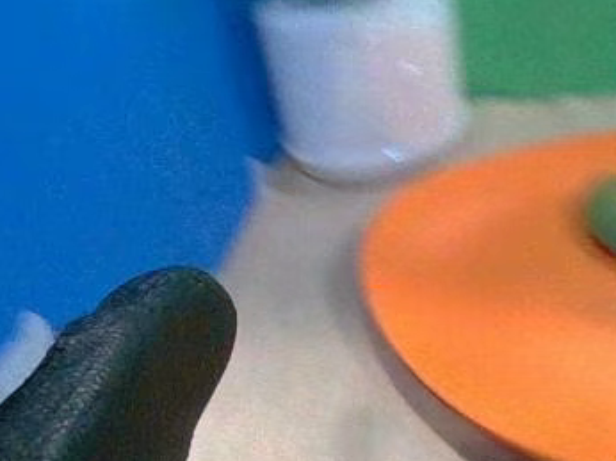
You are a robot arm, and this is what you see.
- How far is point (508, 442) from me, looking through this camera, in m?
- approximately 0.220 m
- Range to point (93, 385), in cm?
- approximately 7.1 cm
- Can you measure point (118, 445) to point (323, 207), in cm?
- approximately 32.1 cm
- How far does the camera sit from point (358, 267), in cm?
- approximately 33.4 cm
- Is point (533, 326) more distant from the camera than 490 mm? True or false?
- false
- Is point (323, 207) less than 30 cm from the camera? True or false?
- false
